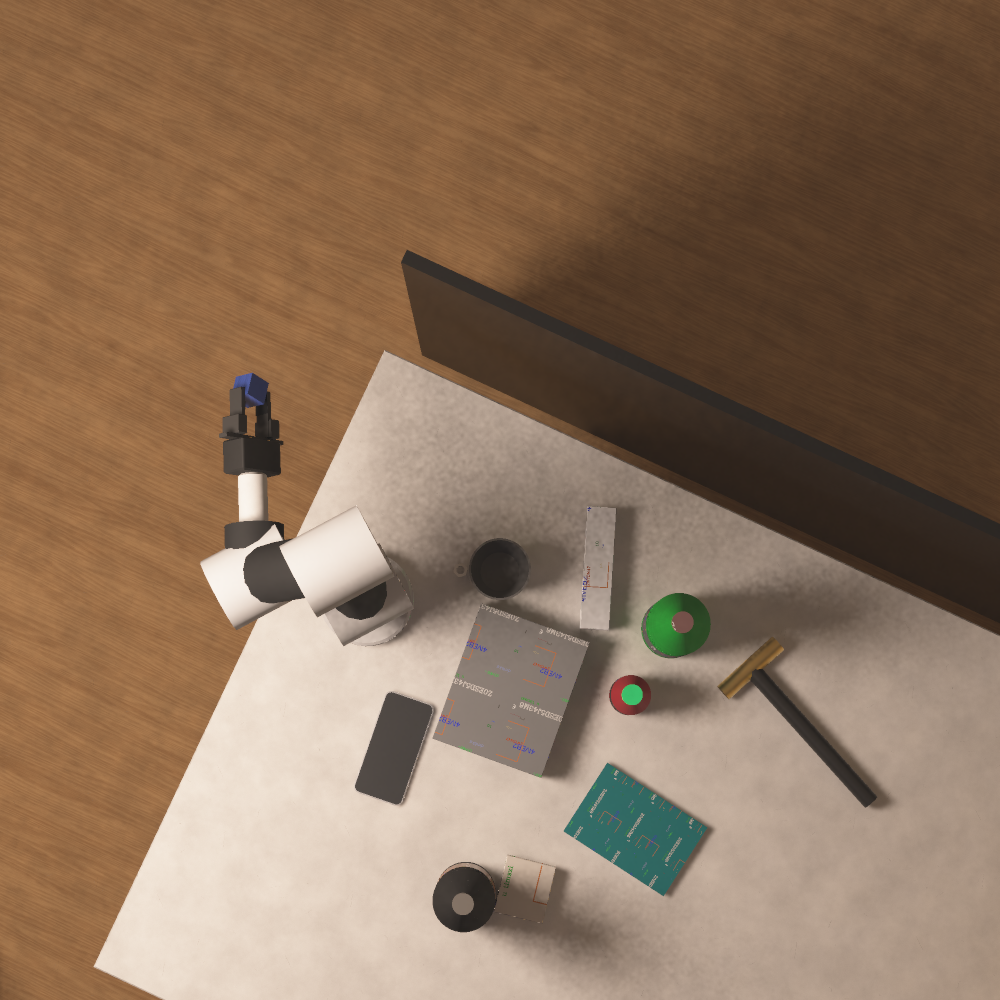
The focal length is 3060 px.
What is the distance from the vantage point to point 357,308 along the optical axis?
5452 millimetres

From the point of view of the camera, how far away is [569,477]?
4570 millimetres

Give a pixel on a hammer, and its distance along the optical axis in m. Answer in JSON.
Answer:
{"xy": [793, 716], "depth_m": 4.519}

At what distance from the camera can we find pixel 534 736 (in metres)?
4.488

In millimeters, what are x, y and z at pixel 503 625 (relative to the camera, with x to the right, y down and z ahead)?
(5, 184, 4500)

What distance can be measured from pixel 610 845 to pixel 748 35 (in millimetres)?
1677

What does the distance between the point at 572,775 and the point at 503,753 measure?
0.396 ft

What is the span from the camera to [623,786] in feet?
14.848

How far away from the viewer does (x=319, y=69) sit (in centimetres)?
548.3

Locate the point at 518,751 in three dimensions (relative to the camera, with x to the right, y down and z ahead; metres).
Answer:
(0.027, 0.368, 4.487)

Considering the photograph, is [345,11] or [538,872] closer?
[538,872]

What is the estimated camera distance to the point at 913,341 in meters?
5.446

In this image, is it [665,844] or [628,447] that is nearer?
[665,844]

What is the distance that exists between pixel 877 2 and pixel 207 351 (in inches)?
53.21

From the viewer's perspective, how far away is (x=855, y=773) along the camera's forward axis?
451.9 cm

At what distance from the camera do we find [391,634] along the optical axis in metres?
4.519

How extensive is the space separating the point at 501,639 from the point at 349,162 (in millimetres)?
1293
